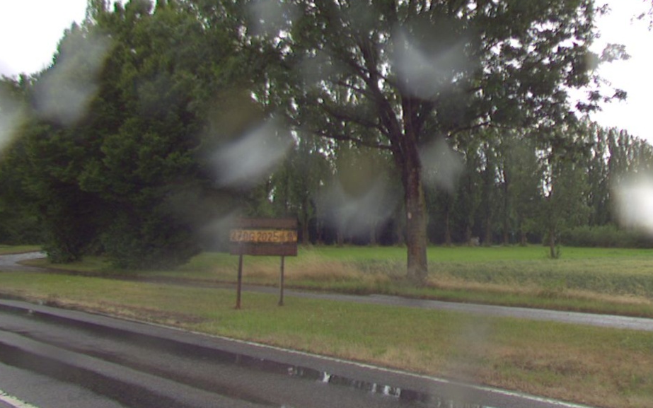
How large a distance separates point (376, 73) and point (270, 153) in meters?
8.53

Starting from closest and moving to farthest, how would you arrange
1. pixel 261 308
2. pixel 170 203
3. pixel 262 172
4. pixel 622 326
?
pixel 622 326, pixel 261 308, pixel 170 203, pixel 262 172

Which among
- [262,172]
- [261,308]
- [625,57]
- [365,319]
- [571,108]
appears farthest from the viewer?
[262,172]

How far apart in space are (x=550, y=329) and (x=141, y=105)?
60.0 ft

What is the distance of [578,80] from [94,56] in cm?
1877

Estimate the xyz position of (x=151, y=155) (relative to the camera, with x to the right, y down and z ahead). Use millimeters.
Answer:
(-5945, -1631, 25317)

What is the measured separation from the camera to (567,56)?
56.0ft

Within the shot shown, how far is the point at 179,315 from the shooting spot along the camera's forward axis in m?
13.5

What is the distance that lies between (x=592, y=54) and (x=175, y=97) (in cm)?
1458

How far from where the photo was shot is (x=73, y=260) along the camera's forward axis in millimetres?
33019

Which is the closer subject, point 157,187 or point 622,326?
point 622,326

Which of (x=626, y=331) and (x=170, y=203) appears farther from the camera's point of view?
(x=170, y=203)

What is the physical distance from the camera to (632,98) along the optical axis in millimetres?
18525

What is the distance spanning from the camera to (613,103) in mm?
18316

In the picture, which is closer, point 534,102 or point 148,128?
point 534,102

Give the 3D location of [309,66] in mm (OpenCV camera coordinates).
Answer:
(-428, -3696, 19792)

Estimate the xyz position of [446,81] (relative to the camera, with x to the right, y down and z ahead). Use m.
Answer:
(3.59, -3.52, 20.63)

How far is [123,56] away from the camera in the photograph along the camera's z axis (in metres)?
27.6

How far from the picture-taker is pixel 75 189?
28.2 metres

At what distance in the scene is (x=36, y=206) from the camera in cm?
3146

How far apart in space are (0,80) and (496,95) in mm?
24425

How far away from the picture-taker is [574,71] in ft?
57.6

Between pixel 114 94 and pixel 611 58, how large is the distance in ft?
58.9
